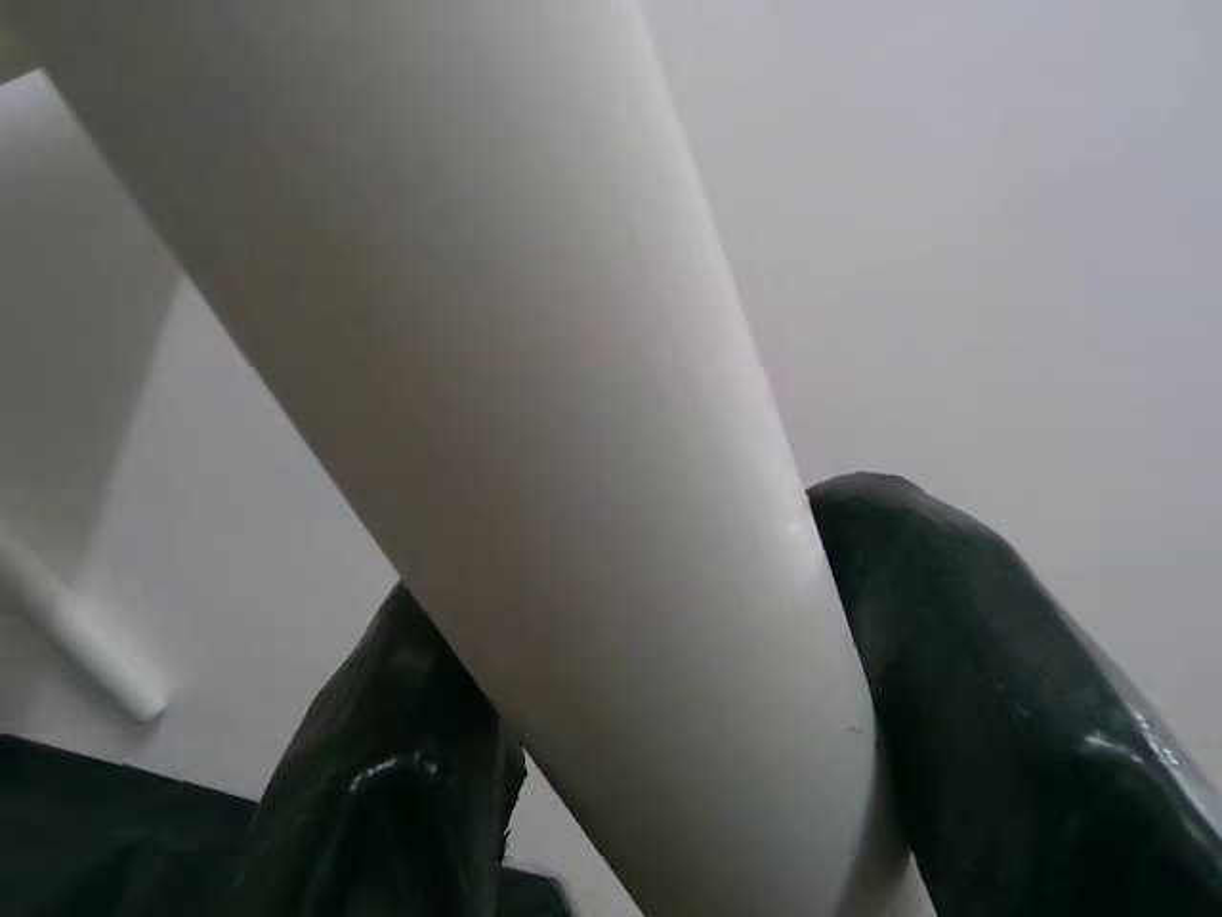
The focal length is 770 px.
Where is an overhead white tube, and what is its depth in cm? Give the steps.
Pixel: (659, 644)
Opposite edges: (356, 509), (720, 253)
Size in the image = sqrt((720 - 356)^2 + (509 - 253)^2) = 445 px
Real size ≈ 3.5 cm
Depth = focal length * real size / size in the image = 770 * 3.5 / 445 = 6.1 cm
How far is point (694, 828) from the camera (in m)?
0.06
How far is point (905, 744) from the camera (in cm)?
6.5
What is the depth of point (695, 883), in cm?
6.6
